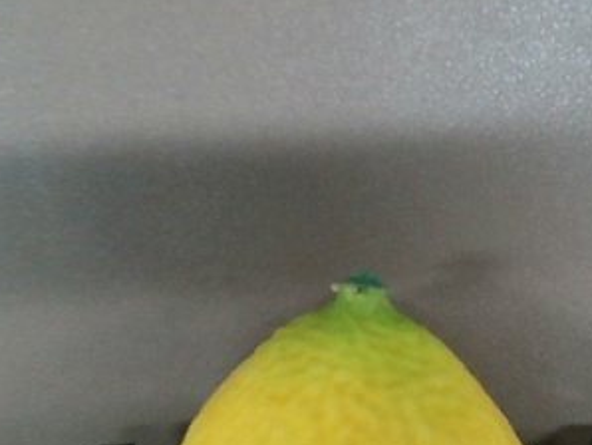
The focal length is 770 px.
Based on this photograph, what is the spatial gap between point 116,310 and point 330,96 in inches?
2.37

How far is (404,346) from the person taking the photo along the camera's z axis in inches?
4.93

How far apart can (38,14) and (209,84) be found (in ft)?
0.117

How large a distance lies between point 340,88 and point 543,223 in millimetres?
46

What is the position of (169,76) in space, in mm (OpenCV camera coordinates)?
(-24, -28, 151)

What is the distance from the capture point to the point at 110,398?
0.535ft

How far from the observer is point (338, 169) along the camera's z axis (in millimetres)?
148

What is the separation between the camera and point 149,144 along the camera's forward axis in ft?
0.505

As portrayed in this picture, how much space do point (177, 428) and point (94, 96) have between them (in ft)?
0.221

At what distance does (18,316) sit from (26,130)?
1.47 inches

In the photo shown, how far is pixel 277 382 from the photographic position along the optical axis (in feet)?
0.401

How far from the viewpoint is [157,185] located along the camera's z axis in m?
0.155

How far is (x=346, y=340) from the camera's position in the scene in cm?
12.5

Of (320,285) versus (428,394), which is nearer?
(428,394)

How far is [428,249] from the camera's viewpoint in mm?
147

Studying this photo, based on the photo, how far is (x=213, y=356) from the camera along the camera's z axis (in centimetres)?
15.8

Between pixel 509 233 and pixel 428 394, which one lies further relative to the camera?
pixel 509 233

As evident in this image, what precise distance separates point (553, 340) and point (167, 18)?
96 mm

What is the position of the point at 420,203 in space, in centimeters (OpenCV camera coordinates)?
(2.4, -0.4, 14.6)

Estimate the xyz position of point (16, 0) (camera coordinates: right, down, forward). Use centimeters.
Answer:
(-5.3, -4.3, 15.5)
